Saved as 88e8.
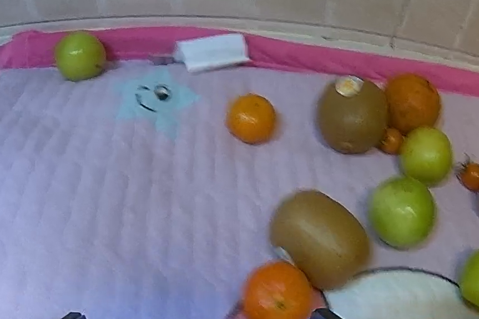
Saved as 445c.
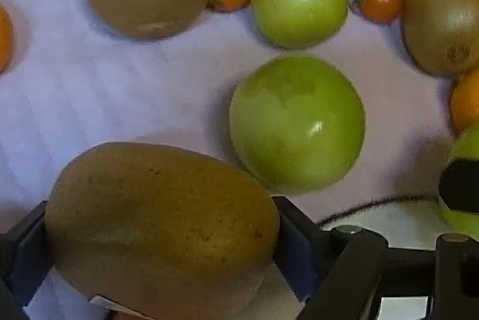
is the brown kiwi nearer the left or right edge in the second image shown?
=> left
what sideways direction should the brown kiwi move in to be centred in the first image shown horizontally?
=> left
